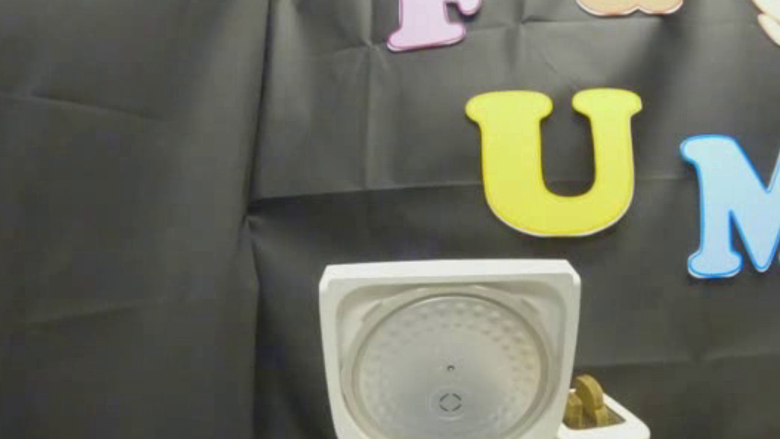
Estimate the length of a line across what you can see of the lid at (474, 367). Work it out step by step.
True size: about 25.4 cm
Edges: (327, 374), (571, 364)
Apparent size = sqrt((571 - 327)^2 + (374 - 364)^2) = 244 px
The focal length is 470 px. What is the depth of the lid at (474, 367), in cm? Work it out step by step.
Depth = focal length * true size / apparent size = 470 * 25.4 / 244 = 48.9 cm
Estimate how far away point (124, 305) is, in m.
0.78
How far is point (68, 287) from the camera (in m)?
0.67
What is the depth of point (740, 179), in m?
0.78
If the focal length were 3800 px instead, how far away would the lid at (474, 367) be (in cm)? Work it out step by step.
Depth = focal length * true size / apparent size = 3800 * 25.4 / 244 = 395.6 cm
